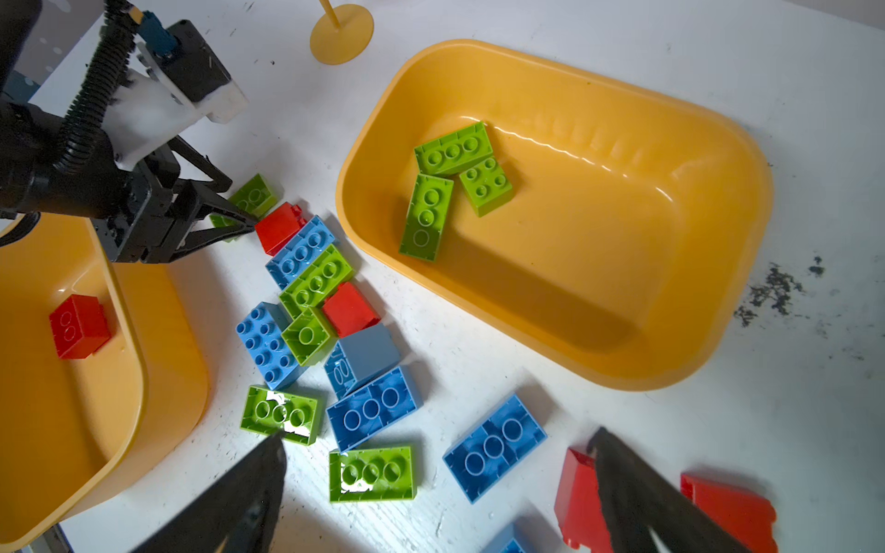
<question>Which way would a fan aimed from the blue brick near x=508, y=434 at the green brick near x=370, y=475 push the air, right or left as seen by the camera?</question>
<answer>left</answer>
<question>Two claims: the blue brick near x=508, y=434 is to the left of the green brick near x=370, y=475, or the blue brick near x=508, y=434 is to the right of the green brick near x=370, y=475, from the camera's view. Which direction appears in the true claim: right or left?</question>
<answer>right</answer>
